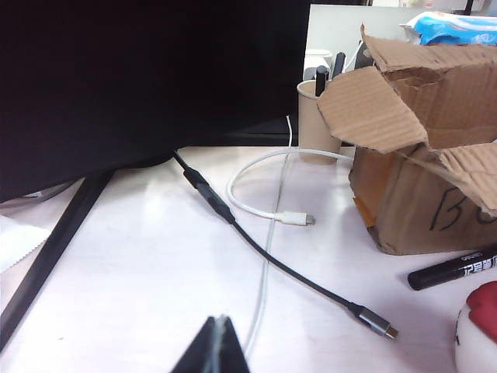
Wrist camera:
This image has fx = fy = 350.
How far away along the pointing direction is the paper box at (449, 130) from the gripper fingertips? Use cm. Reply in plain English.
In the gripper's forward direction, the gap from the tips to the paper box at (449, 130) measures 27.0 cm.
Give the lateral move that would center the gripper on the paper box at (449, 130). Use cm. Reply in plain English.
To line the gripper up with the paper box at (449, 130), it needs to move 19.8 cm right.
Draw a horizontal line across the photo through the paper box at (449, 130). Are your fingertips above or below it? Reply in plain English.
The fingertips appear below the paper box at (449, 130) in the photo.
